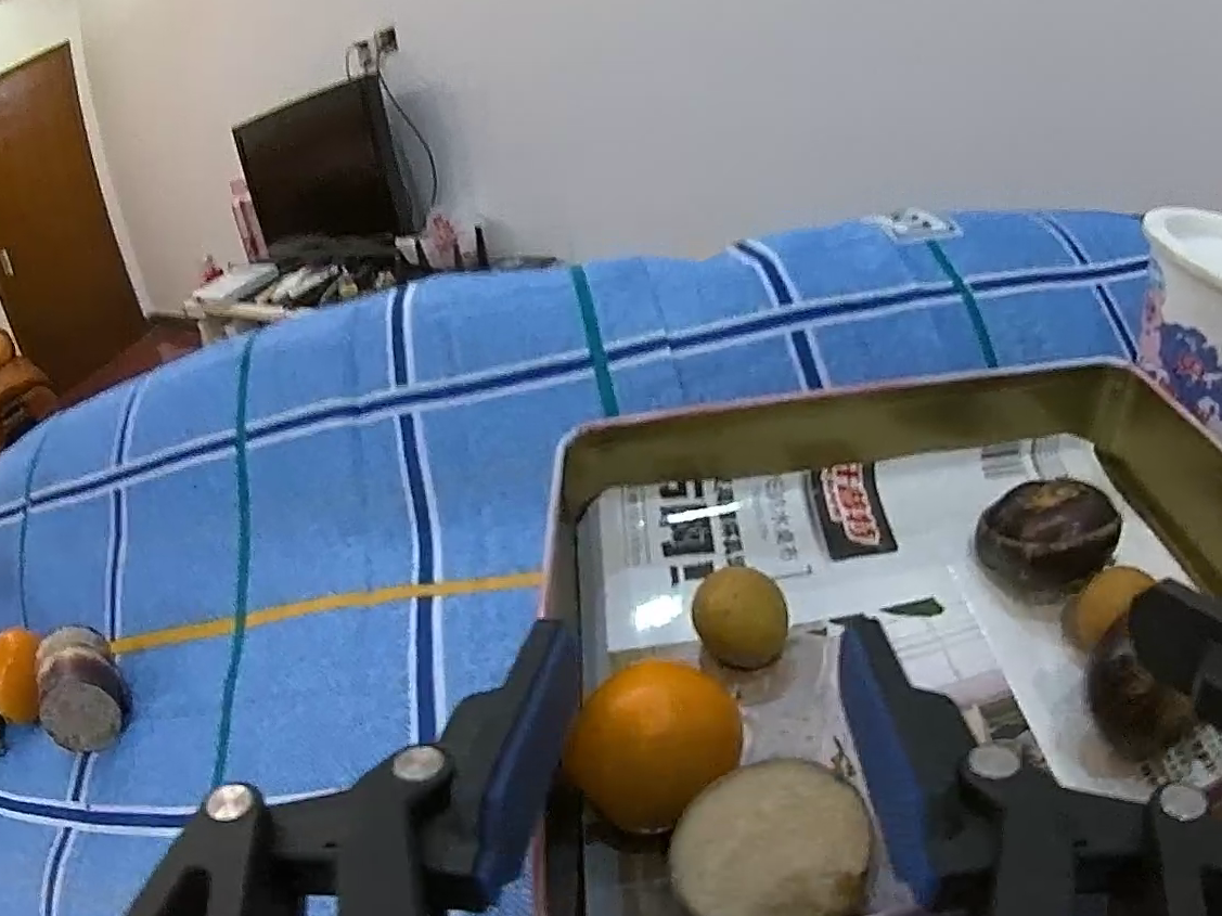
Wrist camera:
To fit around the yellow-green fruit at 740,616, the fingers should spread 2.5 cm.
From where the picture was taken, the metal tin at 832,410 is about 20.7 cm away.
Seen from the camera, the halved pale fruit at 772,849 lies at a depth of 9.7 cm.
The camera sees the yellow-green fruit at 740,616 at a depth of 16.7 cm.
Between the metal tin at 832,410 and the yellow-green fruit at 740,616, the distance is 7.6 cm.
